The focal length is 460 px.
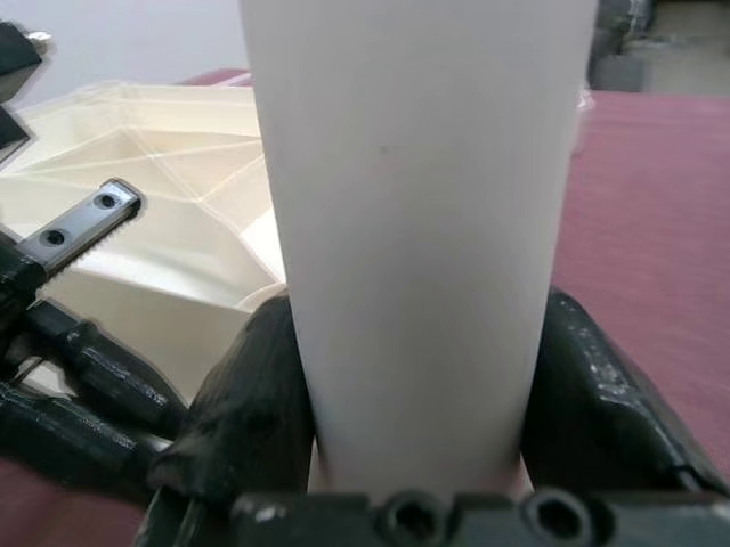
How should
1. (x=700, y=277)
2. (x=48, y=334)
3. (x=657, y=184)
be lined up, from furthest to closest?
1. (x=657, y=184)
2. (x=700, y=277)
3. (x=48, y=334)

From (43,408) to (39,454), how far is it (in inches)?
0.45

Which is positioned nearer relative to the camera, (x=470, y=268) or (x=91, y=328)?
(x=470, y=268)

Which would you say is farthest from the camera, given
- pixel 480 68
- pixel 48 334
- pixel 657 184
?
pixel 657 184

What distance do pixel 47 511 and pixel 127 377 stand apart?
2.51 inches

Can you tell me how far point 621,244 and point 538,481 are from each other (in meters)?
0.275

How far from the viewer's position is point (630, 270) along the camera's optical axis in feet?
0.895

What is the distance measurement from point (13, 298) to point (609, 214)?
348 mm

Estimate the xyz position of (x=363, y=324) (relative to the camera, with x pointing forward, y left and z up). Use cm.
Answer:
(5.8, 0.1, -0.7)

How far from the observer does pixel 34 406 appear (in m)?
0.123

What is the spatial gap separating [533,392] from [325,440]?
3.2 centimetres

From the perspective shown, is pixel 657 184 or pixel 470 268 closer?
pixel 470 268

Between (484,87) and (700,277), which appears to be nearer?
(484,87)

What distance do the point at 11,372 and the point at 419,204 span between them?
0.463 feet

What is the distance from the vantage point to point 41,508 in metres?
0.157

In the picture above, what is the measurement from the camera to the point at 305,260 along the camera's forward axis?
0.060 meters

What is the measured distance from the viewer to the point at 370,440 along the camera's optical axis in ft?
0.218

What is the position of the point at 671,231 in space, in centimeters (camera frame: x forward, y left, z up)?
(31.1, -20.5, 2.3)

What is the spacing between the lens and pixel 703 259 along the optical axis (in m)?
0.281

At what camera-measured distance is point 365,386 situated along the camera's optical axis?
0.204 feet

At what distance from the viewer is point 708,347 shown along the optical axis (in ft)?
0.708

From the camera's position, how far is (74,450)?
121 mm

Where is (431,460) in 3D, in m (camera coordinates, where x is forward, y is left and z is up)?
(0.067, -0.009, -0.028)
